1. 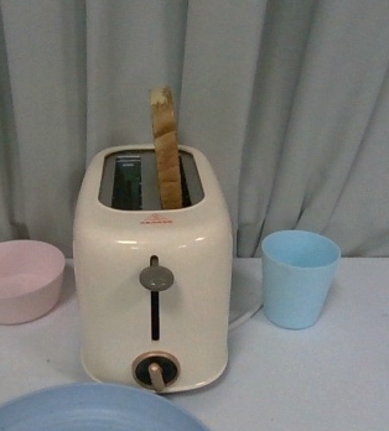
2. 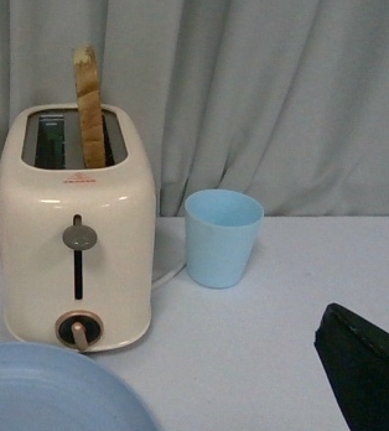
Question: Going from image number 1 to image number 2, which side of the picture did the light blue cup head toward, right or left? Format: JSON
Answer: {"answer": "left"}

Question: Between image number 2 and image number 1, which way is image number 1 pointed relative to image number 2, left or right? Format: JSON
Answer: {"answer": "left"}

